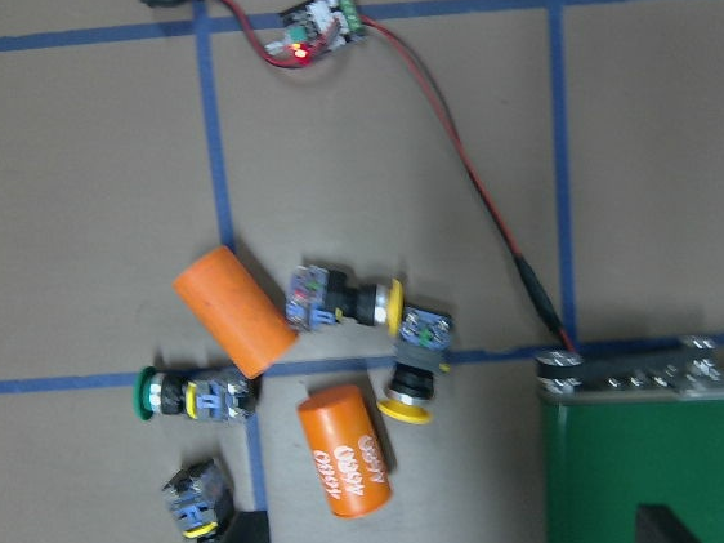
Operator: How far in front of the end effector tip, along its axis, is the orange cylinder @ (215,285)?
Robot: 9.2 in
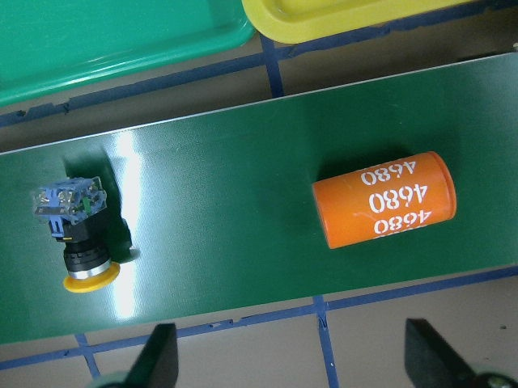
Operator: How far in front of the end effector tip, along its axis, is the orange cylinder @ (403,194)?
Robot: 3.1 in
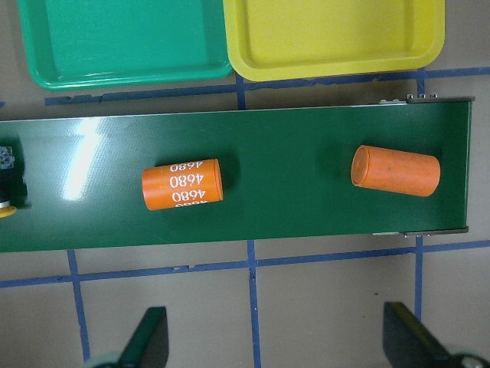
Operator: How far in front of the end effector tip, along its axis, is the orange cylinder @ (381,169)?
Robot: 9.0 in
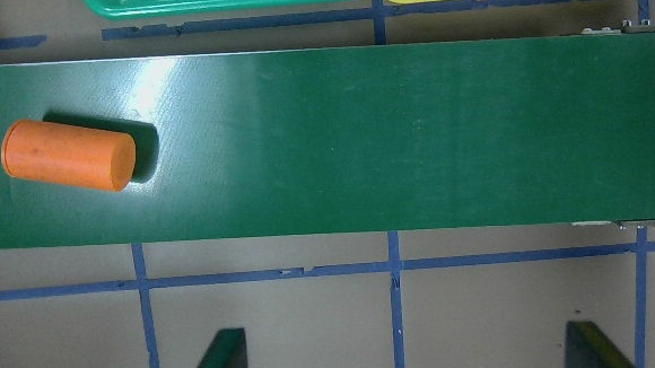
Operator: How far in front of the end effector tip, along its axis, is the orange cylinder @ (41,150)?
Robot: 9.5 in
